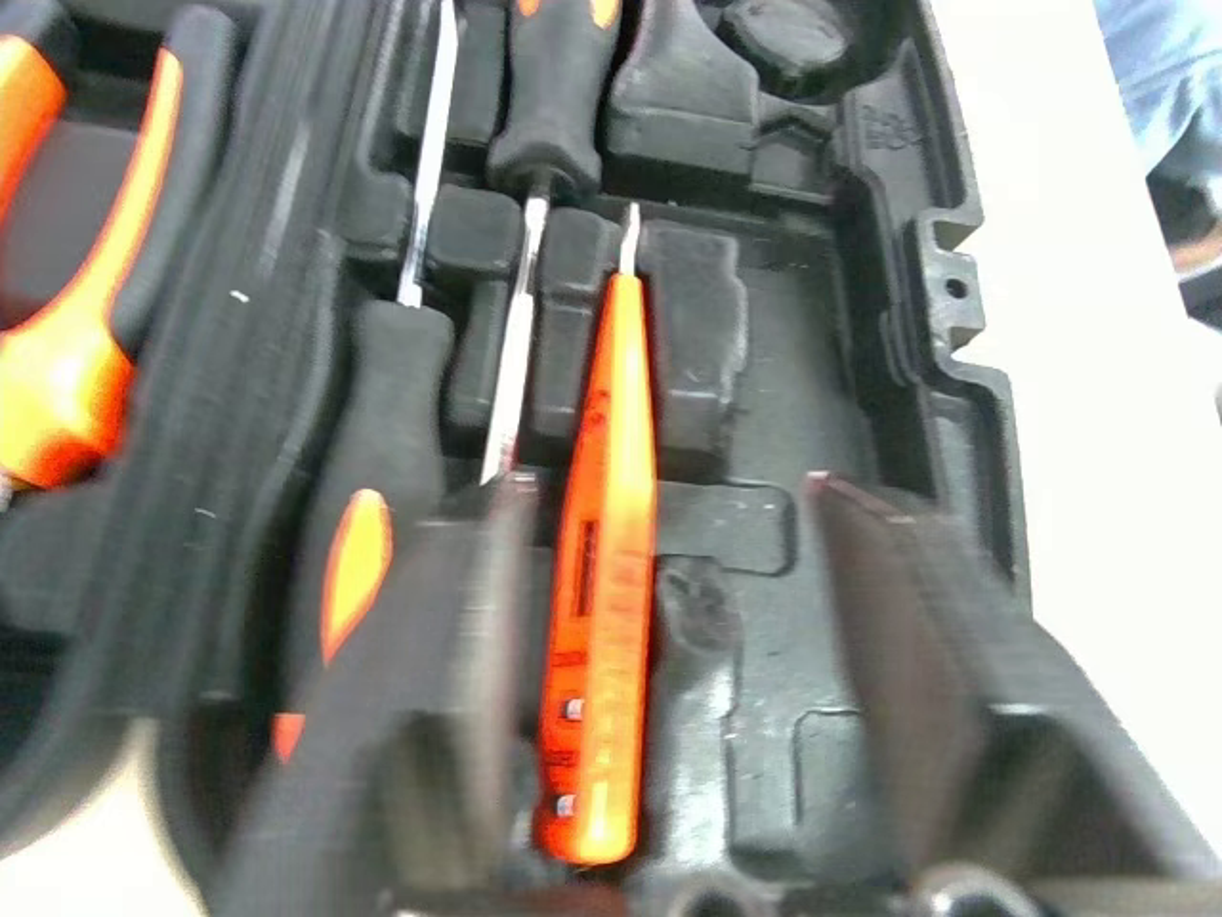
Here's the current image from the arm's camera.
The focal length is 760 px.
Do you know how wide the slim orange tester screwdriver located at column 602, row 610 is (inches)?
0.7 in
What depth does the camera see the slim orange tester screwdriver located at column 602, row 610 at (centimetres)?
12.2 cm
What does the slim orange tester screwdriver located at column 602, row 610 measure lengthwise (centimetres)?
11.8 cm
